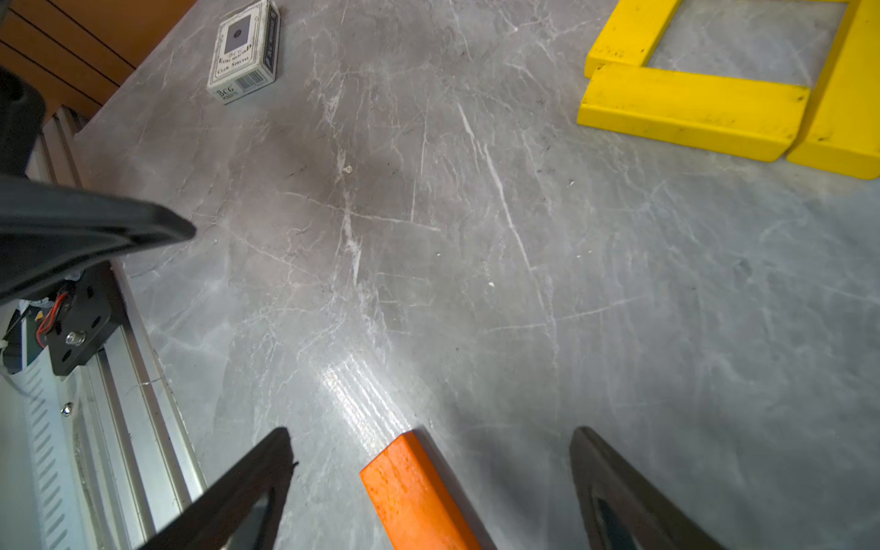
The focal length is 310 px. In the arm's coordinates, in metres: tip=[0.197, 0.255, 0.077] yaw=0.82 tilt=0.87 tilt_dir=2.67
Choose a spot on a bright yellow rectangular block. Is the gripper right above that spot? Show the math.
Bright yellow rectangular block: at (630, 35)
Going straight down, the gripper lands at: (473, 424)
Gap right in the image ≈ 0.101 m
Gap up in the image ≈ 0.192 m
Image right, in the arm's axes = (cos(yaw), sin(yaw)) = (cos(0.82), sin(0.82)) = (0.682, 0.731)
Image up, in the arm's axes = (-sin(yaw), cos(yaw)) = (-0.731, 0.682)
Move = gap right × image right + gap up × image up = 0.101 × (0.682, 0.731) + 0.192 × (-0.731, 0.682) = (-0.071, 0.205) m
Goal = tip + move = (0.197, 0.255) + (-0.071, 0.205) = (0.126, 0.460) m
Distance to move = √((-0.071)² + 0.205²) = 0.217 m
Lined up (within 0.02 m)? 0.217 ≥ 0.02, so no
